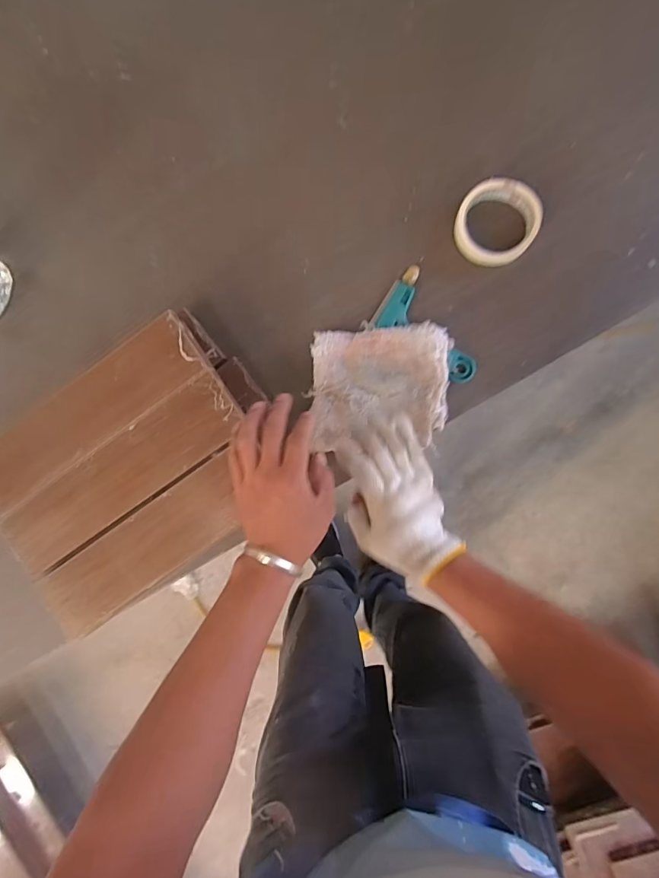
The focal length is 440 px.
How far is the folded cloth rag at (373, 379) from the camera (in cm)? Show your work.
Edges: (312, 387), (448, 387)
True span ≈ 16.5 cm
Apparent span = 448 − 312 = 136 px
Distance from the camera = focal length × true span / apparent span = 440 × 16.5 / 136 = 53.4 cm
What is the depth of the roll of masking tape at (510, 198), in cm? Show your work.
Edges: (454, 222), (542, 222)
True span ≈ 10.7 cm
Apparent span = 542 − 454 = 88 px
Distance from the camera = focal length × true span / apparent span = 440 × 10.7 / 88 = 53.5 cm
